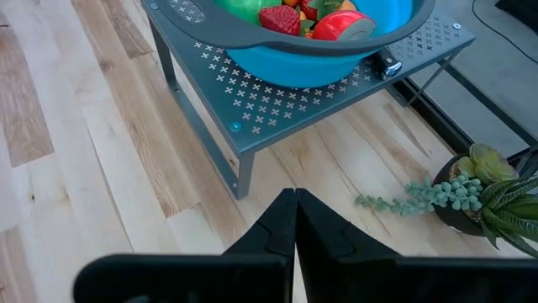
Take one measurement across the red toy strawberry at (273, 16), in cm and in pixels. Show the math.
Actual size ≈ 3.4 cm
Edges: (259, 14), (299, 22)
Apparent size = sqrt((299 - 259)^2 + (22 - 14)^2) = 41 px
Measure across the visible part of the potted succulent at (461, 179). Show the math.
Actual size ≈ 10.2 cm
Edges: (448, 224), (473, 144)
Apparent size = sqrt((473 - 448)^2 + (224 - 144)^2) = 84 px
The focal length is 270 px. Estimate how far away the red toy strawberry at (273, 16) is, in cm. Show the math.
Depth = focal length * actual size / apparent size = 270 * 3.4 / 41 = 22.4 cm
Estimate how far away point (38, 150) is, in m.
0.340
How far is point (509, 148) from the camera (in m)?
1.487
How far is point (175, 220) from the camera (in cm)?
32.0
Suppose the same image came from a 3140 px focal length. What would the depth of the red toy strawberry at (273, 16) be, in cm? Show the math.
Depth = focal length * actual size / apparent size = 3140 * 3.4 / 41 = 260.4 cm
